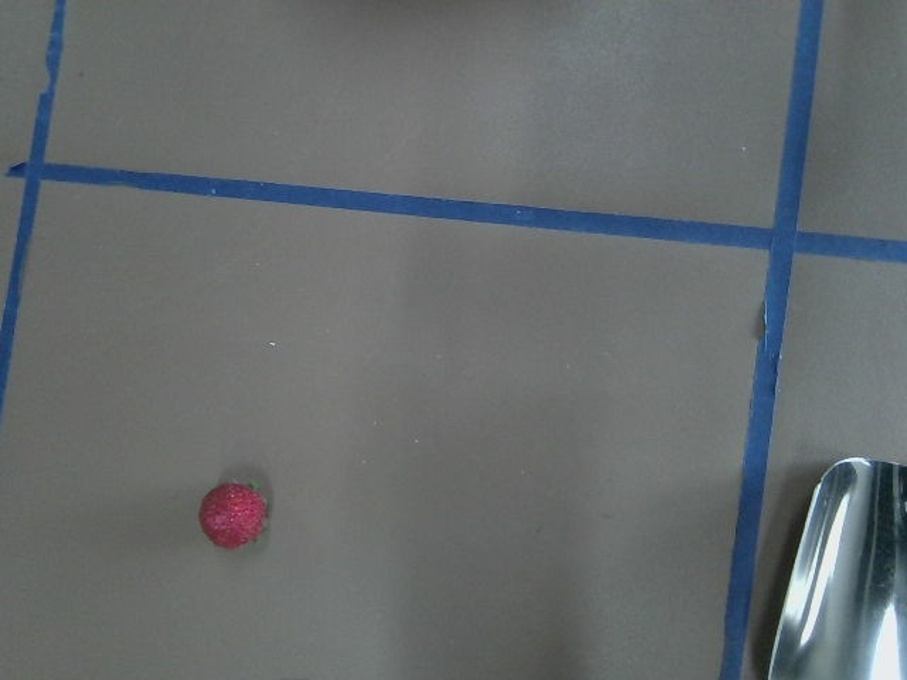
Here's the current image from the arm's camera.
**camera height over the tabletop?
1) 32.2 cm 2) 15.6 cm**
1

